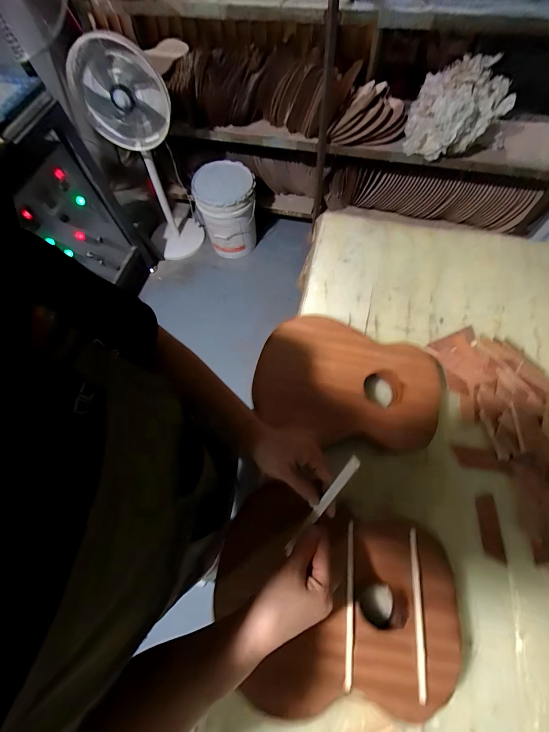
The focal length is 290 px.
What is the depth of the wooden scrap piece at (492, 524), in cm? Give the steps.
Edge pixels: (486, 493), (500, 563)
Physical span: about 10.9 cm
Span in pixels = sqrt((500 - 486)^2 + (563 - 493)^2) = 71 px
Distance from the camera = focal length * physical span / span in pixels = 290 * 10.9 / 71 = 44.5 cm
